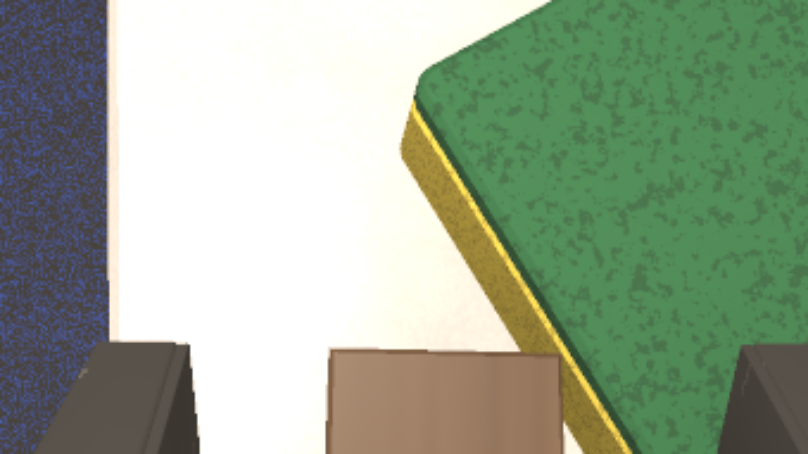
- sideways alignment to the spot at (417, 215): left 0.3 cm
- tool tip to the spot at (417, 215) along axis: 4.5 cm
